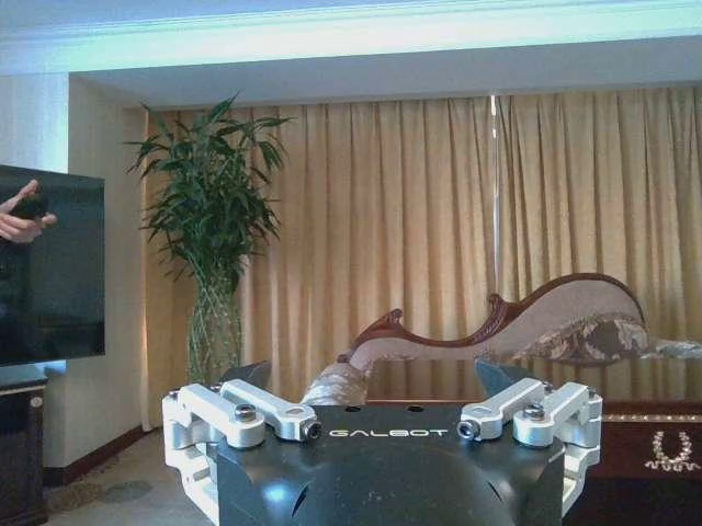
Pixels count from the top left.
What depth does the camera see point <655, 271> at, in feet?
Somewhere near 9.6 ft.

How far away does point <319, 24> sit from the point where this was shot, in feet?
It's 7.6 ft away.

What's the depth of point <378, 166> in this frame, in feet?
Maybe 10.0 ft.

Measure the straight-line distance from point <378, 166> to point <507, 47>. Measure in feet.
About 3.6 ft.

How far does the camera sit from point <540, 49>, in feet?
Somewhere near 7.5 ft.

What is the distance between the camera and point <596, 102>, in feet?
Its depth is about 9.8 ft.

I want to know how far point <589, 232> is from the camera. Measure in feet.
I'd estimate 9.7 ft.

